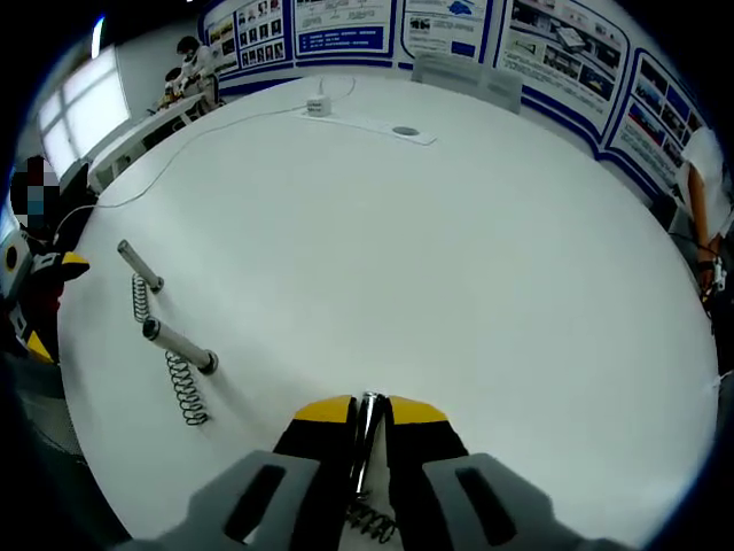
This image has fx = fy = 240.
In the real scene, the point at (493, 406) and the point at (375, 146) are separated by 31cm, point to point.
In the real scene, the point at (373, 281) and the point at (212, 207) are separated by 20cm, point to point.
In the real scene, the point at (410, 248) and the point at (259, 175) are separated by 20cm, point to point.
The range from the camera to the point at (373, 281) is 16cm.
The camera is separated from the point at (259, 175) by 24cm.
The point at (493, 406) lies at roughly 12cm from the camera.
